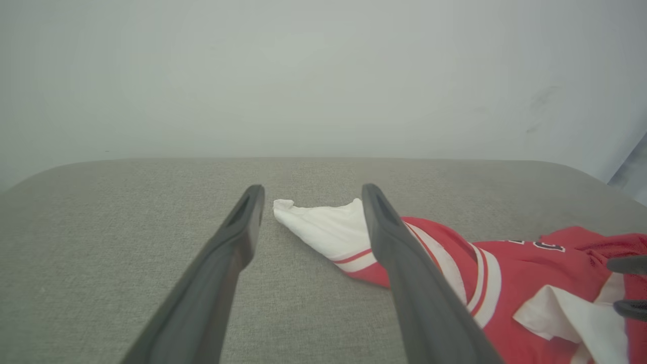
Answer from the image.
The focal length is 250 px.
<question>From where the camera stands, is the surface at x=169, y=128 or the surface at x=532, y=191 closer?</question>
<answer>the surface at x=532, y=191</answer>
<question>How far does the camera sit from the surface at x=529, y=81? (Unit: centimeters)</question>
<answer>62.9 cm</answer>
<question>For the surface at x=546, y=69 and the surface at x=359, y=313, how much farther from the camera is the first? (Unit: centimeters)</question>
<answer>40.7 cm</answer>
